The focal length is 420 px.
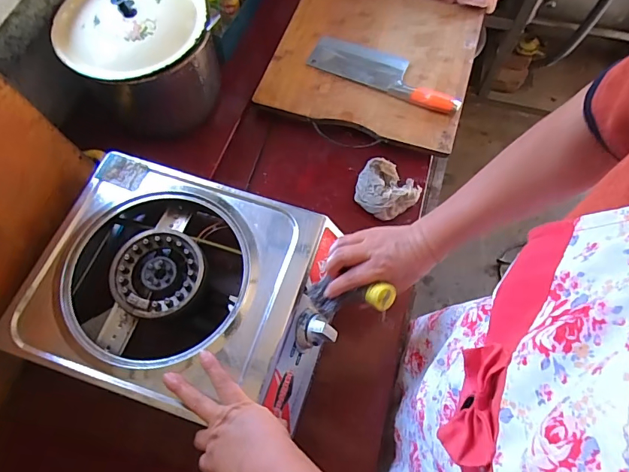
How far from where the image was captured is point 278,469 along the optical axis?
0.35 m

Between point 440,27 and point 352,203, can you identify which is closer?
point 352,203

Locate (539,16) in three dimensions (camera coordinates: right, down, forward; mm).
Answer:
(752, -735, 1369)

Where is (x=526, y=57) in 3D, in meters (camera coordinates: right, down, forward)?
(0.713, -0.601, 1.382)

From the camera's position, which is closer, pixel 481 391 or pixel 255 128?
pixel 481 391

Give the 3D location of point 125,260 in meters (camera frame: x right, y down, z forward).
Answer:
(-0.240, 0.031, 0.540)

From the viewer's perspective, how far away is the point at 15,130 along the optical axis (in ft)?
1.68

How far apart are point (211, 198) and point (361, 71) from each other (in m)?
0.38

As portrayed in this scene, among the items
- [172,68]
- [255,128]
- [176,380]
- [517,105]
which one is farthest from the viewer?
[517,105]

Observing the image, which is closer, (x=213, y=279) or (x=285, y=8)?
(x=213, y=279)

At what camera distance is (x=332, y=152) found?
73.6 centimetres

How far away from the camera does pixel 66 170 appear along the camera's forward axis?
0.61 meters

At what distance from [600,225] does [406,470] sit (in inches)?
16.42

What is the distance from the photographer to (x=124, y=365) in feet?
1.62

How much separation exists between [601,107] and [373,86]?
470 mm

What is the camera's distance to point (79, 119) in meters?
0.73

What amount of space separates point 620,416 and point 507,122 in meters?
1.52

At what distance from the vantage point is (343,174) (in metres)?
0.73

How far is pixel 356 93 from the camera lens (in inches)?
29.28

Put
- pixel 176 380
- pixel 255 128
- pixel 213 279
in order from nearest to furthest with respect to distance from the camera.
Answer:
pixel 176 380
pixel 213 279
pixel 255 128

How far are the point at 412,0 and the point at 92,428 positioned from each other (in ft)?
3.04

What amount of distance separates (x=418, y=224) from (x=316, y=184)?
251mm

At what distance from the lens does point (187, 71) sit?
2.102ft
